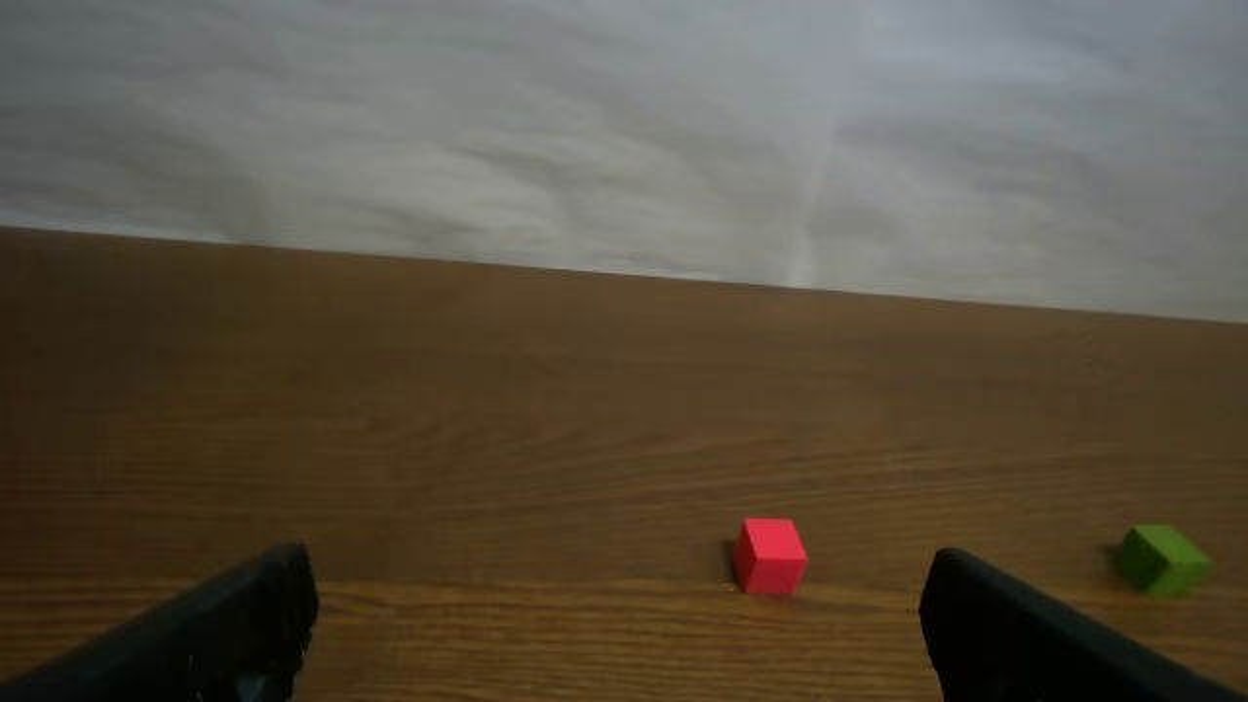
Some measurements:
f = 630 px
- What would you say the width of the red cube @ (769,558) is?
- ~3 cm.
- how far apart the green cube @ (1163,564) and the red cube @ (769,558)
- ~22 cm.
